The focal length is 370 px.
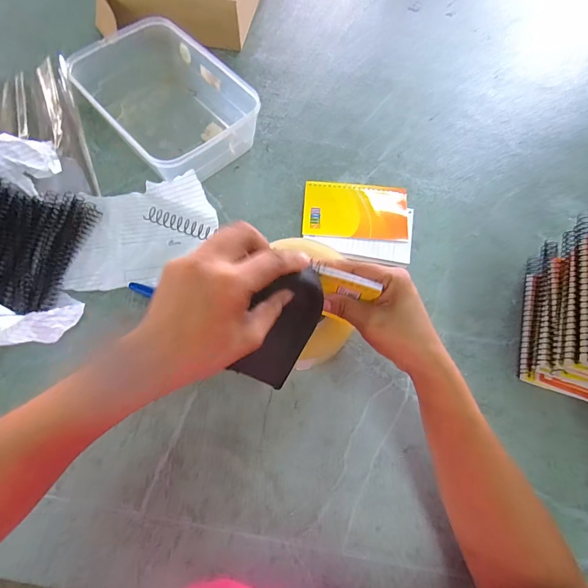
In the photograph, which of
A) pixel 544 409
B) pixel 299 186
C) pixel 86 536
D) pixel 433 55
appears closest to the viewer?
pixel 86 536

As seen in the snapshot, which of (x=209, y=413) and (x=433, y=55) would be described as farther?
(x=433, y=55)

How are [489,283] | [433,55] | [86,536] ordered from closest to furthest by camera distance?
[86,536] < [489,283] < [433,55]

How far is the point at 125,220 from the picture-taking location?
0.456 meters

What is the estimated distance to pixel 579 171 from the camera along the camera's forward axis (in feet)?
1.660

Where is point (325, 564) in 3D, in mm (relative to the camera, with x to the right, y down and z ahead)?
(28, 241, 327)

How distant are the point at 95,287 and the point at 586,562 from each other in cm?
56.4

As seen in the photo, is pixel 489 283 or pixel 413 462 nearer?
pixel 413 462

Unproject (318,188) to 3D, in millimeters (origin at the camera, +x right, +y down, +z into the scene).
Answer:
(32, -137, 475)

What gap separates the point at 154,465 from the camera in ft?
1.161

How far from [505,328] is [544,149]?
0.294 meters

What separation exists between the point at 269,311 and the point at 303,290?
49 millimetres

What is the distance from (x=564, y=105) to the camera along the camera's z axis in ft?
1.838

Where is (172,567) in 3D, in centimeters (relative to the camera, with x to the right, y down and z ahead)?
(-10.7, 24.1, 32.3)

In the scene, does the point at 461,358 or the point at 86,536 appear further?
the point at 461,358

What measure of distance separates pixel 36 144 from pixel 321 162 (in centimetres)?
36.3

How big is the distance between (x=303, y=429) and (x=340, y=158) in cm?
35.8

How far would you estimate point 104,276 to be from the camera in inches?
16.90

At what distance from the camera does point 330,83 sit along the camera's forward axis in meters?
0.565

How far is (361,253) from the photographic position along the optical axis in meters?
0.444

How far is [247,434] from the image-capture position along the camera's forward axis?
0.364m

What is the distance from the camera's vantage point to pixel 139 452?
0.358m

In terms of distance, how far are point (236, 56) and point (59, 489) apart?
0.630m
